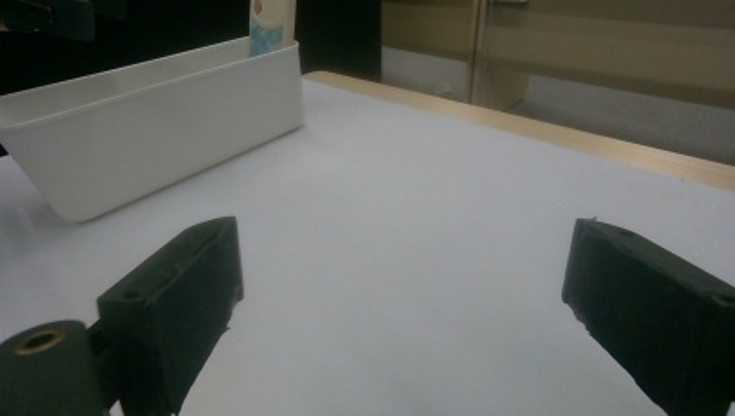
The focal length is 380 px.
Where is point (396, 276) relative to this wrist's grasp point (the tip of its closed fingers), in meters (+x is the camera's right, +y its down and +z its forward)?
(0.011, 0.037, 0.142)

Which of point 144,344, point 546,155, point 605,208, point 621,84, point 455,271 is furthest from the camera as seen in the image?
point 621,84

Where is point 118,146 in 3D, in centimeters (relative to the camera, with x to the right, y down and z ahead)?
(-20.7, -5.3, 31.3)

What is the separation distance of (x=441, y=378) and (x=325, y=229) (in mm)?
145

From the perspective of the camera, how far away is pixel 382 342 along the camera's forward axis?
21.4cm

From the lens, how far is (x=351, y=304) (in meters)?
0.237

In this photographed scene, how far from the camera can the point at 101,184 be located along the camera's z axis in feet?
1.037

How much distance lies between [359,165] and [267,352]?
212mm

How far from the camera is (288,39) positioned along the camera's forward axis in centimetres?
39.8

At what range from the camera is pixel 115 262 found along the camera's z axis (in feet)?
0.920

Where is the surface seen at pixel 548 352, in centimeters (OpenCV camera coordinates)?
(9.8, 7.7, 20.1)

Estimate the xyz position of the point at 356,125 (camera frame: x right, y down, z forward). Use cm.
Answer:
(-1.2, -10.1, 45.3)

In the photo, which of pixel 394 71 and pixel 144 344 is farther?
pixel 394 71

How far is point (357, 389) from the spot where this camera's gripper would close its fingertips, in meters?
0.117

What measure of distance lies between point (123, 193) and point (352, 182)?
203mm

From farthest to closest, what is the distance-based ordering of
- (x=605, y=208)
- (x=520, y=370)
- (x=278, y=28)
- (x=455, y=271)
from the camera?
(x=278, y=28)
(x=605, y=208)
(x=455, y=271)
(x=520, y=370)

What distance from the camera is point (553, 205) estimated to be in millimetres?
305

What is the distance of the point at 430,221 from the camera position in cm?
29.9

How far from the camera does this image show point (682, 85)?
125.3 cm

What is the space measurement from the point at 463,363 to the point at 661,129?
2146 millimetres

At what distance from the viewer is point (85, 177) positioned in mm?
305

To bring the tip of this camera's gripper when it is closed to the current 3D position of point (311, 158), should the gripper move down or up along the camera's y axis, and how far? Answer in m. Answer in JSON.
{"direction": "up", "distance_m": 0.061}

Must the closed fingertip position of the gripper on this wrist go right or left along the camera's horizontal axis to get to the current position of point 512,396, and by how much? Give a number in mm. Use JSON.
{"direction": "right", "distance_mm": 63}

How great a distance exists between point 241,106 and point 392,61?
2.117 m

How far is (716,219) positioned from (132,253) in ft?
1.447

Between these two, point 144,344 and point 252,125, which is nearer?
point 144,344

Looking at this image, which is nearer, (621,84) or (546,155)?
(546,155)
